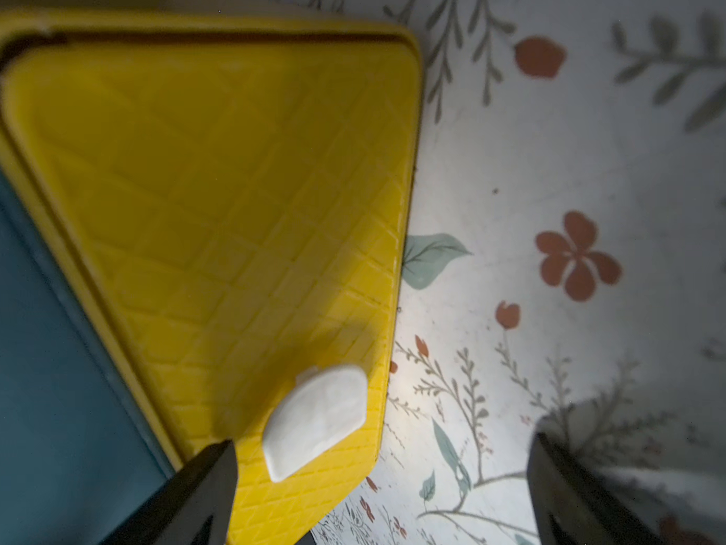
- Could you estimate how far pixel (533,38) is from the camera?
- 5.9 cm
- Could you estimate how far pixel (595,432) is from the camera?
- 7.6 cm
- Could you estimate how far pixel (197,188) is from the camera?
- 6.0 cm
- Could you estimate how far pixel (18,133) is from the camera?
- 4.4 cm
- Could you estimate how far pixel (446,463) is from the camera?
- 13.4 cm
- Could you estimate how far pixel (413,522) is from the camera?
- 18.2 cm
